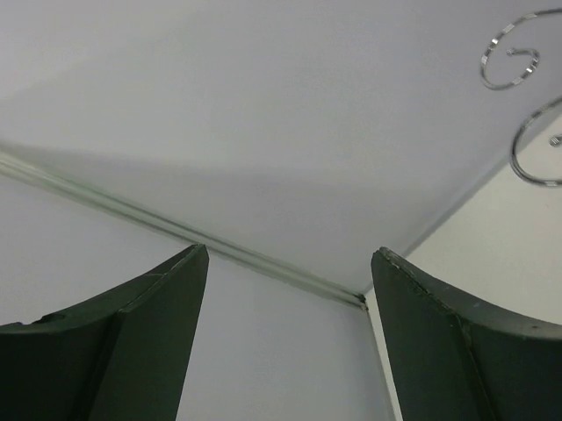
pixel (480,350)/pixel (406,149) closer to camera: pixel (480,350)
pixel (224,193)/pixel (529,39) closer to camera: pixel (529,39)
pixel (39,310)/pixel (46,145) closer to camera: pixel (39,310)
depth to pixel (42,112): 59.0 cm
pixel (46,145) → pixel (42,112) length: 6.5 cm
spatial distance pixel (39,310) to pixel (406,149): 65.1 cm
